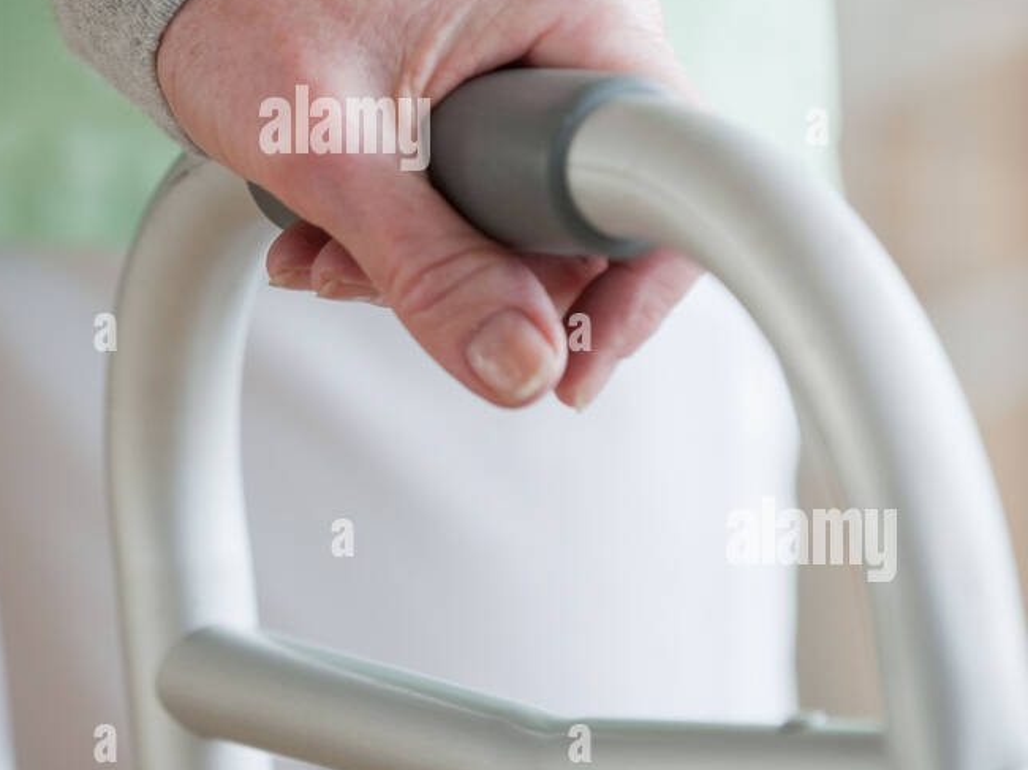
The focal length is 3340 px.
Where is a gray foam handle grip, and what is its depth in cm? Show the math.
Position in the image: (514, 158)
Opposite edges: (260, 207), (665, 94)
Apparent size = sqrt((665 - 260)**2 + (207 - 94)**2) = 420 px
Physical size ~ 9.5 cm
Distance = focal length * physical size / apparent size = 3340 * 9.5 / 420 = 75.5 cm
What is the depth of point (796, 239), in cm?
70.2
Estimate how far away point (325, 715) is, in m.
0.84
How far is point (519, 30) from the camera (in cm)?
78.7
